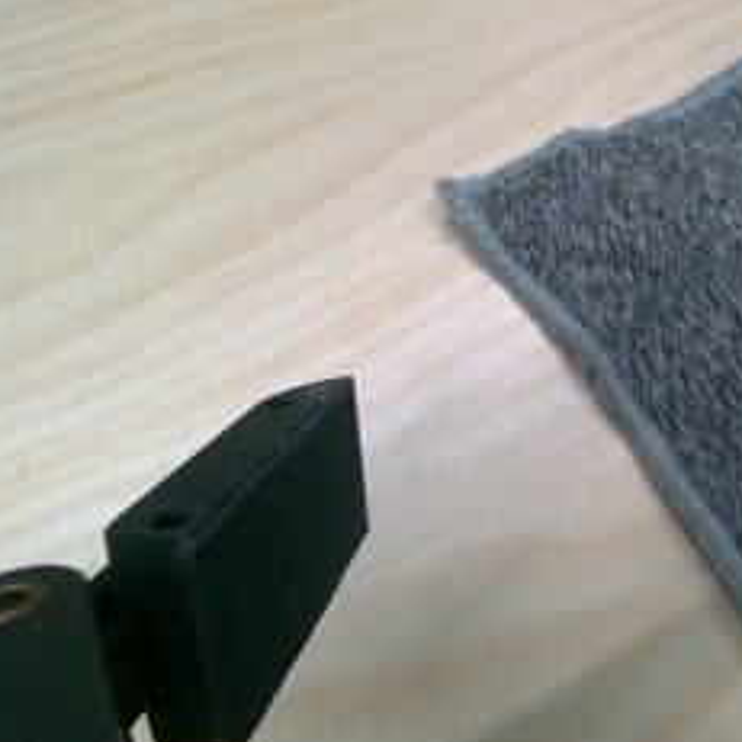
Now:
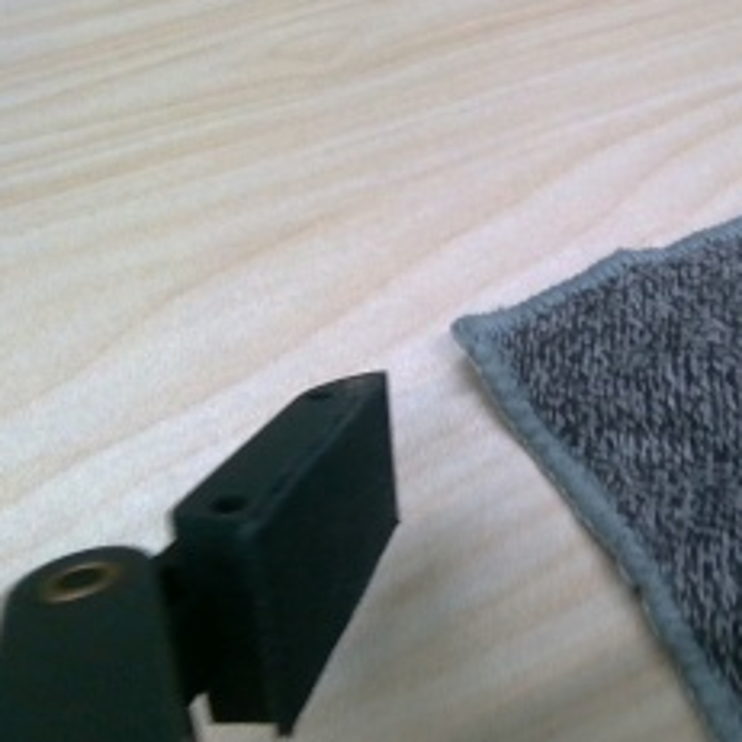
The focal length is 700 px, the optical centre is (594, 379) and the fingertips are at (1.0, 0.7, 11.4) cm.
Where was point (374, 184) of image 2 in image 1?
[364, 88]
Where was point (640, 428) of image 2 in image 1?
[592, 260]
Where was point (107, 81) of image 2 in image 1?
[129, 13]
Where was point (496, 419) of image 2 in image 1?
[476, 258]
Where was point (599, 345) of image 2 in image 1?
[555, 200]
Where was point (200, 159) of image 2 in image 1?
[215, 72]
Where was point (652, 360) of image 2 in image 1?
[597, 205]
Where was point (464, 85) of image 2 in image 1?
[435, 8]
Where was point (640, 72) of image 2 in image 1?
out of view
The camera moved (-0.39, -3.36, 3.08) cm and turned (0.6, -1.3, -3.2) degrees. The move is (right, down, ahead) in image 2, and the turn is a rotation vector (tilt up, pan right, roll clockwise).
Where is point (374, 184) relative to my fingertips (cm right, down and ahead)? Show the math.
Match in image 1: (364, 88)
Lens distortion: small
Corrected for the turn = (364, 88) rotated by (-0.6, 1.3, 3.2) degrees = (399, 87)
Shift in y = 87 - 184 = -97 px
Pixels from centre = 87 - 379 = -292 px
Depth = (focal length * move down - pixels from centre * move ahead) / shift = (700 * (-3.36) - (-292) * 3.08) / (-97) = (-2352 - (-899.36)) / (-97) = -1452.64 / (-97) = 15.0 cm
Right of the camera = (x - centre x) * depth / focal length = (374 - 594) * 15.0 / 700 = -4.7 cm
Down from the camera = (y - centre y) * depth / focal length = (184 - 379) * 15.0 / 700 = -4.2 cm
From the fingertips = (right, down, depth) - fingertips = (-4.7, -4.2, 15.0) - (1.0, 0.7, 11.4) = (-5.7, -4.9, 3.6) cm
Between the fingers? no
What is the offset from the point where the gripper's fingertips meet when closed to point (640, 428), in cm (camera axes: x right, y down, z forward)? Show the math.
Match in image 1: (592, 260)
Lens distortion: small
Corrected for the turn = (592, 260) rotated by (-0.6, 1.3, 3.2) degrees = (614, 268)
Shift in y = 268 - 428 = -160 px
Pixels from centre = 268 - 379 = -111 px
Depth = (focal length * move down - pixels from centre * move ahead) / shift = (700 * (-3.36) - (-111) * 3.08) / (-160) = (-2352 - (-341.88)) / (-160) = -2010.12 / (-160) = 12.6 cm
Right of the camera = (x - centre x) * depth / focal length = (640 - 594) * 12.6 / 700 = 0.8 cm
Down from the camera = (y - centre y) * depth / focal length = (428 - 379) * 12.6 / 700 = 0.9 cm
From the fingertips = (right, down, depth) - fingertips = (0.8, 0.9, 12.6) - (1.0, 0.7, 11.4) = (-0.2, 0.2, 1.2) cm
Between the fingers? maybe
